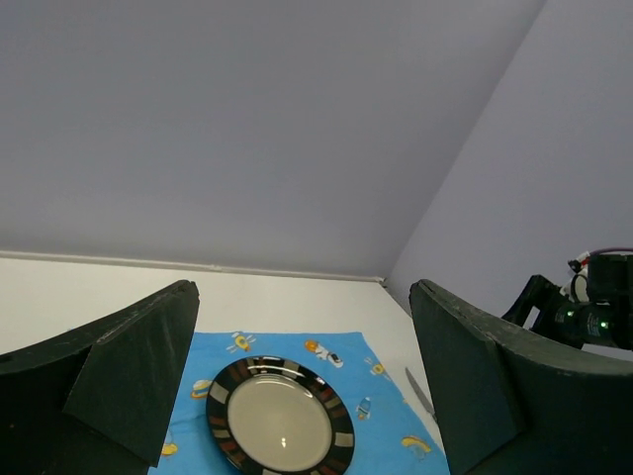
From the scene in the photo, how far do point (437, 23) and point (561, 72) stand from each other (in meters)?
0.301

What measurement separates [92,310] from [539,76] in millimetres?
1017

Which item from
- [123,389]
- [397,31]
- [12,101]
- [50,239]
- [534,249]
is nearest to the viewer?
[123,389]

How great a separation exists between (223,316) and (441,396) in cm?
64.5

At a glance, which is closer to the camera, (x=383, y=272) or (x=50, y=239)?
(x=50, y=239)

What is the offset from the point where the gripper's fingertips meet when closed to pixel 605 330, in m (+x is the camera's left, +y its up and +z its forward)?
(-0.371, -0.094, 0.339)

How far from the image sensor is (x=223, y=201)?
2.578ft

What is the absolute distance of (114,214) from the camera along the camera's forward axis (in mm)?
699

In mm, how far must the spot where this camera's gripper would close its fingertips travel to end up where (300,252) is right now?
817

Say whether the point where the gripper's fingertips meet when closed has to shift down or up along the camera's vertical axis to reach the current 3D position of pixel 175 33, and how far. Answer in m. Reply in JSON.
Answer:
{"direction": "up", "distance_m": 0.335}

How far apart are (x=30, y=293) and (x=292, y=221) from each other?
19.96 inches

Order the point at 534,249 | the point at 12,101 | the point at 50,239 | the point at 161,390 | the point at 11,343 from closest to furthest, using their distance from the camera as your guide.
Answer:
the point at 161,390 → the point at 11,343 → the point at 12,101 → the point at 50,239 → the point at 534,249

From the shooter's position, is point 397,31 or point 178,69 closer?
point 178,69

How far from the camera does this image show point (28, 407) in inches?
2.51

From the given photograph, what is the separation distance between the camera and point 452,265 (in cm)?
100.8

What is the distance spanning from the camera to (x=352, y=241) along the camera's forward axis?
102.8cm

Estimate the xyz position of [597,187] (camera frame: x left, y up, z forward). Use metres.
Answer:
(-0.549, 0.110, 0.755)

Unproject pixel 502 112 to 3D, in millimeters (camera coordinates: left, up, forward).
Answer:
(-445, 318, 932)

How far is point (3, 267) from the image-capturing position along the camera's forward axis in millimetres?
605

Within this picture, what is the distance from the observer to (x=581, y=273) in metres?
0.580

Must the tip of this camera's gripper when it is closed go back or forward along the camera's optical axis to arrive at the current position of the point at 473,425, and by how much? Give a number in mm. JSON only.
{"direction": "back", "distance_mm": 57}

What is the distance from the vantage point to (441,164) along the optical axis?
1.015m

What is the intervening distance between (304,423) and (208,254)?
1.392 ft

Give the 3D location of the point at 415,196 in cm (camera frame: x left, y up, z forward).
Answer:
(-25.9, 12.6, 104.0)

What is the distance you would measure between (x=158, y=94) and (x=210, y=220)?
26.3 centimetres

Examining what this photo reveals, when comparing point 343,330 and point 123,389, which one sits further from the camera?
point 343,330

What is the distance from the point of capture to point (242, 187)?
78.8 cm
